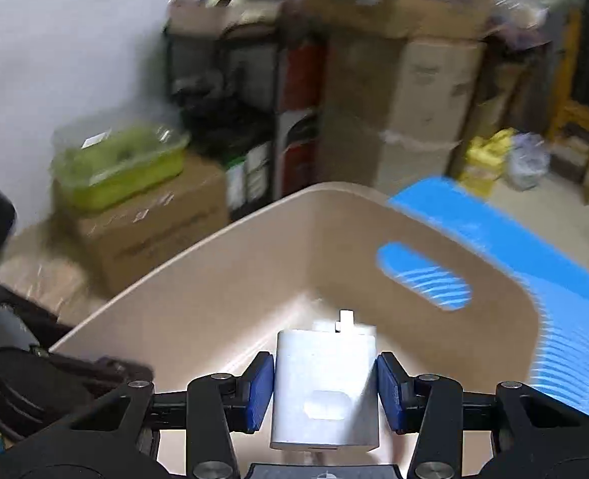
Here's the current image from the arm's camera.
**Question:** The spot at pixel (251, 114) is it farther from camera than the spot at pixel (545, 161)? Write 1 for yes and 0 for no.
**Answer:** 0

**Question:** How far off is the spot at pixel (309, 81) from whoever took this picture? Tell me briefly.
**Answer:** Approximately 100.8cm.

**Question:** how far is the spot at pixel (61, 308) from the spot at pixel (156, 352) in real life
Tell me briefly.
**Answer:** Around 66.1cm, point to point.

**Question:** Camera-to-spot at pixel (98, 280) range? Tell me briefly.
**Answer:** Approximately 93.2cm.

